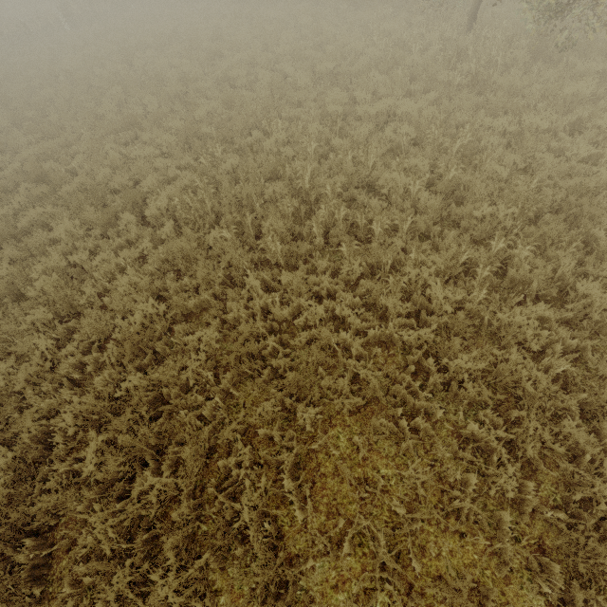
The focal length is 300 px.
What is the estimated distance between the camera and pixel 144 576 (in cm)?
344

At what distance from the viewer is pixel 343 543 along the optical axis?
328 centimetres

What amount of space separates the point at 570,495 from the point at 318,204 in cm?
602

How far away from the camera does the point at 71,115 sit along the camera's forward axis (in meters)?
11.8

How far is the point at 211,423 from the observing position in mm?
4562

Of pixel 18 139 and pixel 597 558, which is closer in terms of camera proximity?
pixel 597 558

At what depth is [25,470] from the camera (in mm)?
4277

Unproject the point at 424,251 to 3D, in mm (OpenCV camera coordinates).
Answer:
(2148, -918, 5391)

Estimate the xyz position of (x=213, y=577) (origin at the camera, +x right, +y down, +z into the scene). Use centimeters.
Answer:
(-104, 319, 353)

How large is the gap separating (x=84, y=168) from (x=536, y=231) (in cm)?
1206

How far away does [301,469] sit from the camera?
13.2ft

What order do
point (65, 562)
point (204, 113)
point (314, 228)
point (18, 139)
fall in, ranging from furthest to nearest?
point (18, 139) → point (204, 113) → point (314, 228) → point (65, 562)

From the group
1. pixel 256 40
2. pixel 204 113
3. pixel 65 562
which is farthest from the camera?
pixel 256 40

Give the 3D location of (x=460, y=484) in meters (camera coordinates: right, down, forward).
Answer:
(1.89, 2.18, 3.65)

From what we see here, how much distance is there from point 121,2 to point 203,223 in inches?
1234

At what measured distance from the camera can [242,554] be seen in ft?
11.5

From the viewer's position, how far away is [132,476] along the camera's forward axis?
4312mm

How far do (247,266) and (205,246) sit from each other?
112 centimetres

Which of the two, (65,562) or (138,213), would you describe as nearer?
(65,562)

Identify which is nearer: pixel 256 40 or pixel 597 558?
pixel 597 558

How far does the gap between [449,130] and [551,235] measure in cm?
407

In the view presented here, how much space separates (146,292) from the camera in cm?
598
